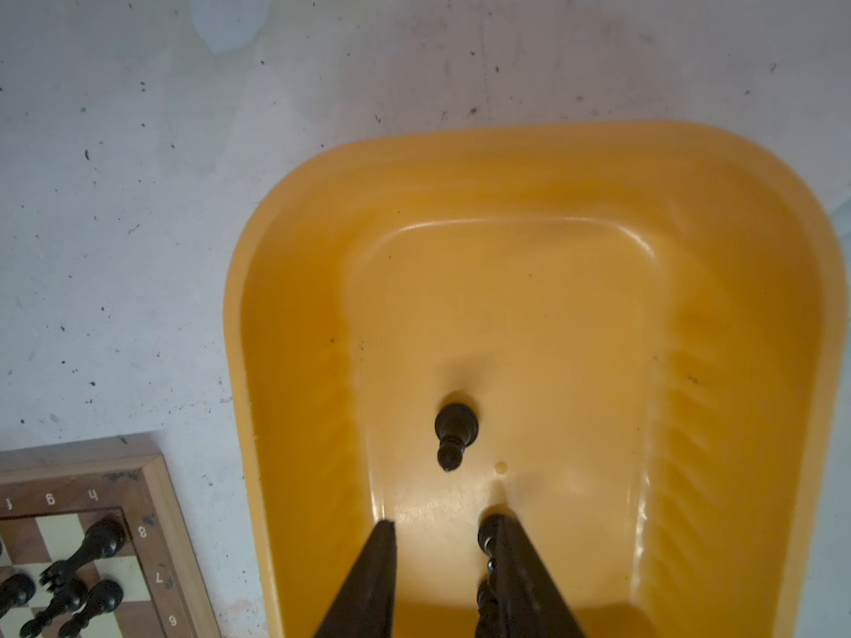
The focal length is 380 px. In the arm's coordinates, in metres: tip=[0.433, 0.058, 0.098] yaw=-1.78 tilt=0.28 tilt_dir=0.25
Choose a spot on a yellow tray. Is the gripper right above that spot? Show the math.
Yellow tray: pixel (597, 280)
Where the gripper would land: (464, 406)
Gap right in the picture ≈ 0.055 m
Gap up in the picture ≈ 0.051 m
Picture right, in the arm's axes = (cos(yaw), sin(yaw)) = (cos(-1.78), sin(-1.78)) = (-0.208, -0.978)
Picture up, in the arm's axes = (-sin(yaw), cos(yaw)) = (0.978, -0.208)
Move = gap right * picture right + gap up * picture up = 0.055 * (-0.208, -0.978) + 0.051 * (0.978, -0.208) = (0.038, -0.064) m
Goal = tip + move = (0.433, 0.058) + (0.038, -0.064) = (0.471, -0.006) m
Distance to move = sqrt(0.038^2 + (-0.064)^2) = 0.074 m
Lined up (within 0.02 m)? 0.074 >= 0.02, so no
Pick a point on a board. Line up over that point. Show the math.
Board: pixel (38, 507)
Where the gripper would land: (464, 406)
Gap right in the picture ≈ -0.221 m
Gap up in the picture ≈ -0.058 m
Picture right, in the arm's axes = (cos(yaw), sin(yaw)) = (cos(-1.78), sin(-1.78)) = (-0.208, -0.978)
Picture up, in the arm's axes = (-sin(yaw), cos(yaw)) = (0.978, -0.208)
Move = gap right * picture right + gap up * picture up = -0.221 * (-0.208, -0.978) + (-0.058) * (0.978, -0.208) = (-0.011, 0.228) m
Goal = tip + move = (0.433, 0.058) + (-0.011, 0.228) = (0.422, 0.286) m
Distance to move = sqrt((-0.011)^2 + 0.228^2) = 0.228 m
Lined up before the move (within 0.02 m)? 0.228 >= 0.02, so no
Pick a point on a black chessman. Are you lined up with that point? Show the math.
Black chessman: pixel (106, 535)
Where the gripper would land: (464, 406)
Gap right in the picture ≈ -0.177 m
Gap up in the picture ≈ -0.065 m
Picture right, in the arm's axes = (cos(yaw), sin(yaw)) = (cos(-1.78), sin(-1.78)) = (-0.208, -0.978)
Picture up, in the arm's axes = (-sin(yaw), cos(yaw)) = (0.978, -0.208)
Move = gap right * picture right + gap up * picture up = -0.177 * (-0.208, -0.978) + (-0.065) * (0.978, -0.208) = (-0.027, 0.187) m
Goal = tip + move = (0.433, 0.058) + (-0.027, 0.187) = (0.406, 0.245) m
Distance to move = sqrt((-0.027)^2 + 0.187^2) = 0.189 m
Lined up (within 0.02 m)? 0.189 >= 0.02, so no
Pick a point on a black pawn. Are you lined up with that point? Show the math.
Black pawn: pixel (61, 606)
Where the gripper would land: (464, 406)
Gap right in the picture ≈ -0.207 m
Gap up in the picture ≈ -0.104 m
Picture right, in the arm's axes = (cos(yaw), sin(yaw)) = (cos(-1.78), sin(-1.78)) = (-0.208, -0.978)
Picture up, in the arm's axes = (-sin(yaw), cos(yaw)) = (0.978, -0.208)
Move = gap right * picture right + gap up * picture up = -0.207 * (-0.208, -0.978) + (-0.104) * (0.978, -0.208) = (-0.059, 0.224) m
Goal = tip + move = (0.433, 0.058) + (-0.059, 0.224) = (0.374, 0.282) m
Distance to move = sqrt((-0.059)^2 + 0.224^2) = 0.232 m
Lined up (within 0.02 m)? 0.232 >= 0.02, so no
